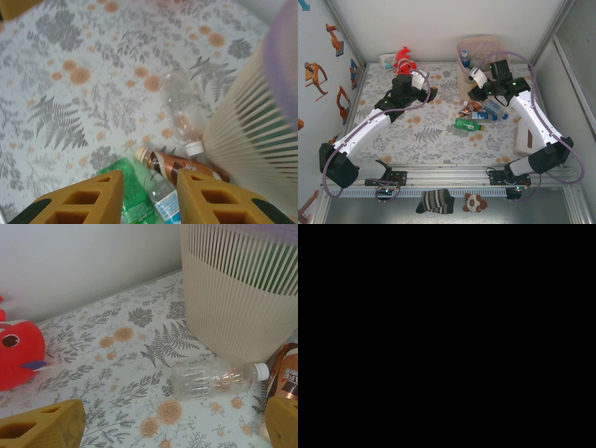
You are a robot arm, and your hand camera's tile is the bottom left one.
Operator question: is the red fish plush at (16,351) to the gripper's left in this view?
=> Yes
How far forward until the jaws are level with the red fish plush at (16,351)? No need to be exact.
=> Looking down the gripper's axis, the fingertips are behind the red fish plush at (16,351) by 23 centimeters.
